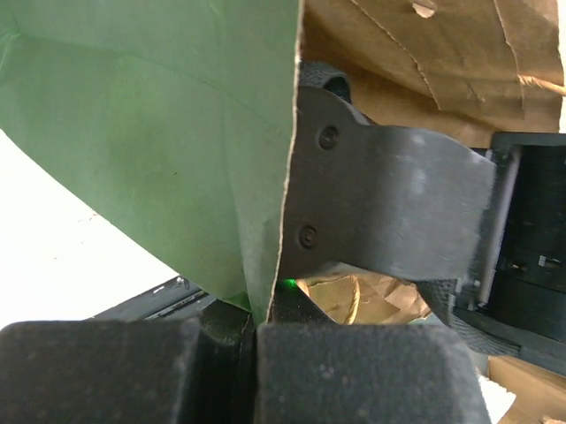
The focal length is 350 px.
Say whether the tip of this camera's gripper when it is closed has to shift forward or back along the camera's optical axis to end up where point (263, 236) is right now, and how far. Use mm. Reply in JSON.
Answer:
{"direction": "back", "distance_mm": 54}

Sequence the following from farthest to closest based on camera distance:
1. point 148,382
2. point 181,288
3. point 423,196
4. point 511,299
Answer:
point 181,288, point 511,299, point 423,196, point 148,382

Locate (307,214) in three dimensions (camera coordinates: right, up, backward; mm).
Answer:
(6, 1, -91)

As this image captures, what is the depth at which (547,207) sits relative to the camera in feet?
0.384

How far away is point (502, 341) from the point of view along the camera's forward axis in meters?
0.126

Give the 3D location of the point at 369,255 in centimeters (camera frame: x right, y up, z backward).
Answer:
(1.9, -0.9, -8.0)

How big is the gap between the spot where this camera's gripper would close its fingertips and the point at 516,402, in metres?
0.744

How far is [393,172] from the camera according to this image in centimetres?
7.7

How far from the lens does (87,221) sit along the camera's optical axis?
320 mm

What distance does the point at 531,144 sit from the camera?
0.394 ft

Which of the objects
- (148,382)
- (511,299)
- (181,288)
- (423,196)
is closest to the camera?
(148,382)

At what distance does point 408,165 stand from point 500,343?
0.305ft

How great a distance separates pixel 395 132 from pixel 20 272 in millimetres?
347

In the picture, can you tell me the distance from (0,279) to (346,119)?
1.125 feet

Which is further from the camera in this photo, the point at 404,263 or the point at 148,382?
the point at 404,263

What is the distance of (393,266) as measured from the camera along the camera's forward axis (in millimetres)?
79

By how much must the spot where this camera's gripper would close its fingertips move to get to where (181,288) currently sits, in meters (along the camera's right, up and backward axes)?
(-0.107, -0.061, -0.230)

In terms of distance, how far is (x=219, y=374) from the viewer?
0.164 ft

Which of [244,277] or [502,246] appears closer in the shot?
[244,277]

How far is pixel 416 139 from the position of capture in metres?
0.076

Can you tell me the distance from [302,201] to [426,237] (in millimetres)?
32

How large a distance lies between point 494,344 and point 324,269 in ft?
0.278

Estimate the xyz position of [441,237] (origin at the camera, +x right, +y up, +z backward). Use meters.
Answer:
(0.040, -0.005, -0.089)

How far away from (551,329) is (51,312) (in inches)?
14.59

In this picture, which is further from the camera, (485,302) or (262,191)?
(485,302)

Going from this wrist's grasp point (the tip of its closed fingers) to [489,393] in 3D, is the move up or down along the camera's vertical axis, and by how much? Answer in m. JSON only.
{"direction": "down", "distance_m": 0.303}

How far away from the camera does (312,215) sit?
9.0cm
